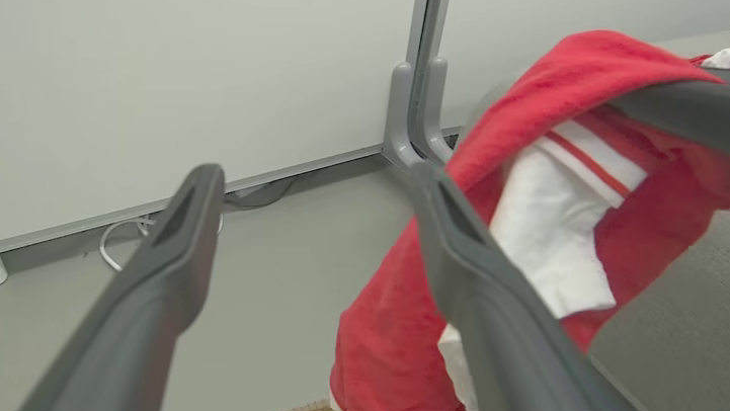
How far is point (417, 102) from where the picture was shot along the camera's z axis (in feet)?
3.040

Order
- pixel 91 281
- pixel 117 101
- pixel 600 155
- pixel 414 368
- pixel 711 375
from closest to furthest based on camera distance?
pixel 600 155, pixel 414 368, pixel 711 375, pixel 117 101, pixel 91 281

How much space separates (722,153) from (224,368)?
1.983 feet

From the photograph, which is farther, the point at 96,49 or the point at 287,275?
the point at 287,275

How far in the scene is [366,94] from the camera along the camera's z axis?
2.761 feet

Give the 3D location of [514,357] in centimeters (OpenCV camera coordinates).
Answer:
(1.8, 1.9, 6.5)

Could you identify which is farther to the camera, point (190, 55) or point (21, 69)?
point (190, 55)

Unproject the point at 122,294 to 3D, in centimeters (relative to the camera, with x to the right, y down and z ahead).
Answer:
(-3.6, 1.3, 7.4)

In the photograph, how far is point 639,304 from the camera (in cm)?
47.9

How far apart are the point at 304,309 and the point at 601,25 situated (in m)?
0.877

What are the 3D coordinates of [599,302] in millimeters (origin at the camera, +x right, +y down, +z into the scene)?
(79, 32, 176)

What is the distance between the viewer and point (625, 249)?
0.192 metres

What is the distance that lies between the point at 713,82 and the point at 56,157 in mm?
700

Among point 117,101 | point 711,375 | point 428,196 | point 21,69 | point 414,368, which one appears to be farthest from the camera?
point 117,101

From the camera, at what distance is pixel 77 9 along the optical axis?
1.742 feet

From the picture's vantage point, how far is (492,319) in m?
0.070

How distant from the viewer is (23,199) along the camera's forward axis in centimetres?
63.4

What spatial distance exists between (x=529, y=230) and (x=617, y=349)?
0.412 m

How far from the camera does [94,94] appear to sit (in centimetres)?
60.1

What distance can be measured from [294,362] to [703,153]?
22.70 inches

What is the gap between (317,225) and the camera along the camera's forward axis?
859mm

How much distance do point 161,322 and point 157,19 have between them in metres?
0.616

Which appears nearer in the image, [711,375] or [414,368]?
[414,368]
